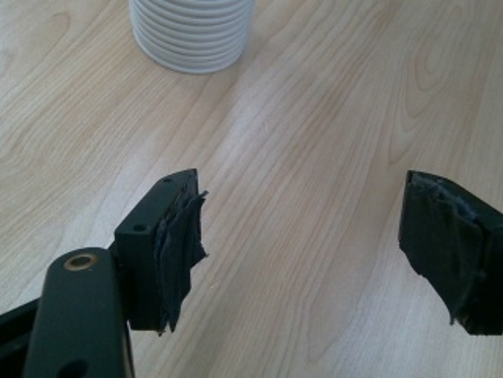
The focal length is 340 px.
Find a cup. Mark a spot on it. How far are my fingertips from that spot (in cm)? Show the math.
Where the fingertips would meet: pixel (297, 195), depth ≈ 11.2 cm
Cup: pixel (189, 32), depth ≈ 18.4 cm
Ahead = object depth - fingertip depth = 18.4 - 11.2 = 7.2 cm
Right of the fingertips ≈ -5.2 cm
Down from the fingertips ≈ -8.7 cm
Distance = sqrt(ahead^2 + right^2 + down^2) = sqrt(7.2^2 + (-5.2)^2 + (-8.7)^2) = 12.4 cm
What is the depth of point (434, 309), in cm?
18.3
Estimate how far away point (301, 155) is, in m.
0.205
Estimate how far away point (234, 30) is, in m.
0.196
